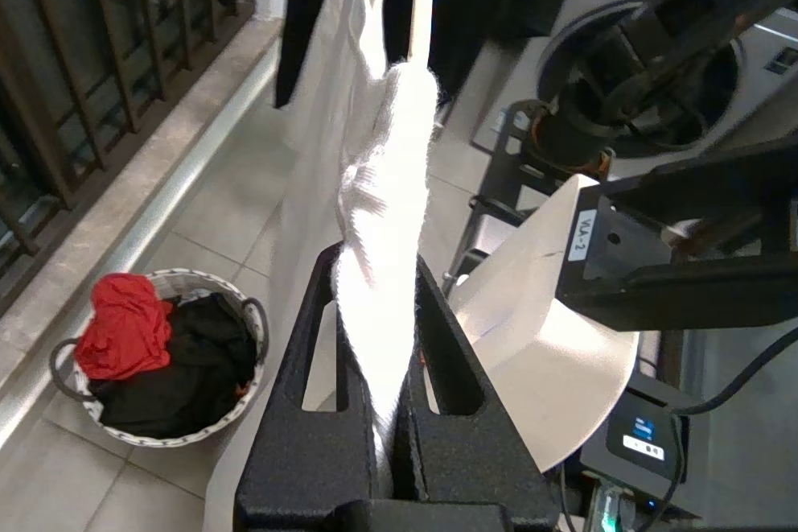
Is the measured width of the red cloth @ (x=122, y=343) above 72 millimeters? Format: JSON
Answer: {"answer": true}
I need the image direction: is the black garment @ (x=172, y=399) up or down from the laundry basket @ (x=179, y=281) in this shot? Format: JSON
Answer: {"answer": "down"}
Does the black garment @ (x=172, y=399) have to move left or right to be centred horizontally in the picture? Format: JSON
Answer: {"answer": "right"}
